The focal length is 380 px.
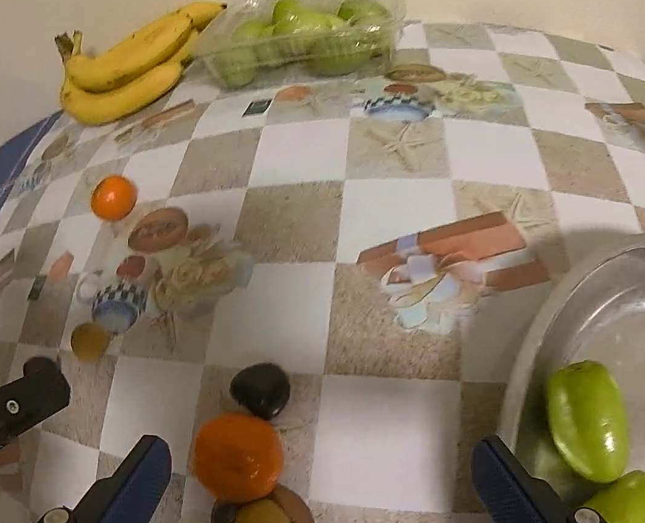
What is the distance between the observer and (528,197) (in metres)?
0.21

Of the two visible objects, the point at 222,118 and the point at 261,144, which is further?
the point at 222,118

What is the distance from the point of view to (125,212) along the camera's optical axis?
0.870ft

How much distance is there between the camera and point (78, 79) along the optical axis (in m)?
0.34

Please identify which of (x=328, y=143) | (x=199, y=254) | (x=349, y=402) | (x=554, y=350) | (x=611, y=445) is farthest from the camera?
(x=328, y=143)

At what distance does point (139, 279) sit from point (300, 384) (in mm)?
135

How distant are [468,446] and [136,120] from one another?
416 mm

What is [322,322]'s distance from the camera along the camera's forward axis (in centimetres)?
19.1

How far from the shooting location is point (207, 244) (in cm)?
23.4

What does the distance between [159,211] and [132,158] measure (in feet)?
0.31

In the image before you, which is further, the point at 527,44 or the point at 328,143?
the point at 527,44

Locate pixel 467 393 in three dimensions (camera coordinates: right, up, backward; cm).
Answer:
(6.8, -5.9, -15.8)

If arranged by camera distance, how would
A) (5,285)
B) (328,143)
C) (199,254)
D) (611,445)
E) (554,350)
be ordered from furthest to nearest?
(5,285) → (328,143) → (199,254) → (554,350) → (611,445)

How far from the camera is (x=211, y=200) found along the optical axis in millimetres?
254

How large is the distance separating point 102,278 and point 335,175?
0.593 feet

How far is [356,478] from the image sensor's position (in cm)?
14.8

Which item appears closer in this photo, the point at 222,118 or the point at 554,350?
the point at 554,350

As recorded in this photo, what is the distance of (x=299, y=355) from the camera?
0.18m

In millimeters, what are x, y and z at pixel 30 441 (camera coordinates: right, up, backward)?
(-215, -118, -188)

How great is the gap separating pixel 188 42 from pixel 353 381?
1.306 ft

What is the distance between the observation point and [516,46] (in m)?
0.30

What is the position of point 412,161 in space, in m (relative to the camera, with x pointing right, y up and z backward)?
(0.058, 0.066, -0.234)

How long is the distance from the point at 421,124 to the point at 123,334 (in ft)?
0.81
